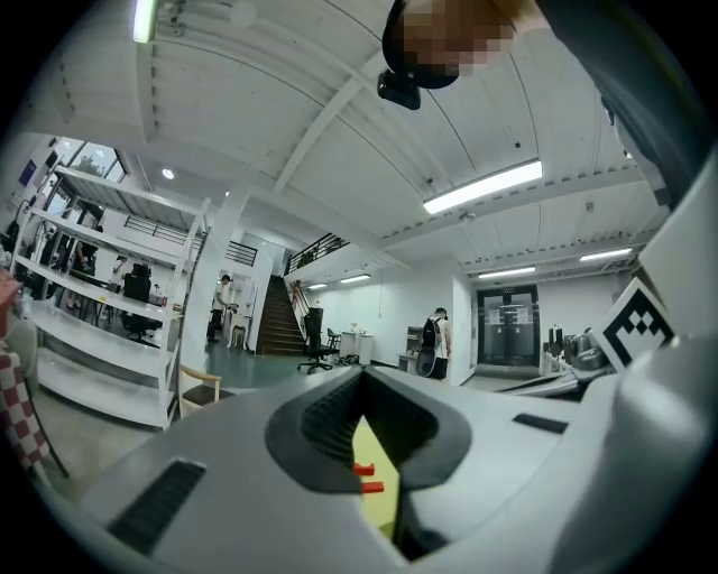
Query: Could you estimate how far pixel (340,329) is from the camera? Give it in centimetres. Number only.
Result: 486
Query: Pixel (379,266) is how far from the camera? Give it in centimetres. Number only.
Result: 427
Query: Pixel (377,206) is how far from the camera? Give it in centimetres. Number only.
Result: 220
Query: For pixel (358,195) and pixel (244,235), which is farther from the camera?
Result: pixel (244,235)
